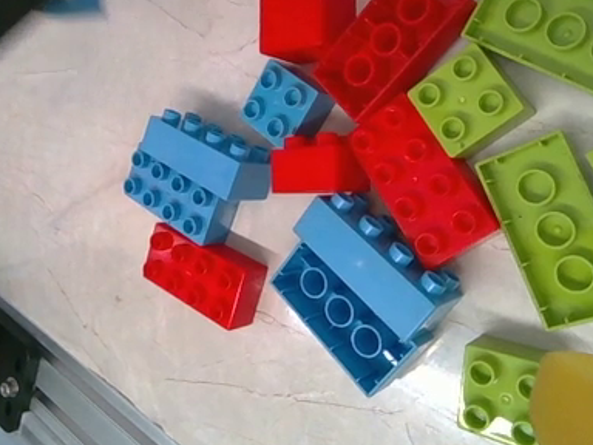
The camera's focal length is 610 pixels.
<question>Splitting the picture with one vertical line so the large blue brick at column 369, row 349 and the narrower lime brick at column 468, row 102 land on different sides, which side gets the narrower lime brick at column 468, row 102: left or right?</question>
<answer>Right</answer>
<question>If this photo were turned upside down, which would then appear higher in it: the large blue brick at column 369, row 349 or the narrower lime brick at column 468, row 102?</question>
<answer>The large blue brick</answer>
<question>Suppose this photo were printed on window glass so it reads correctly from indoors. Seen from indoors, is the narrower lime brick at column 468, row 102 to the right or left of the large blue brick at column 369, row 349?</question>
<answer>Right</answer>
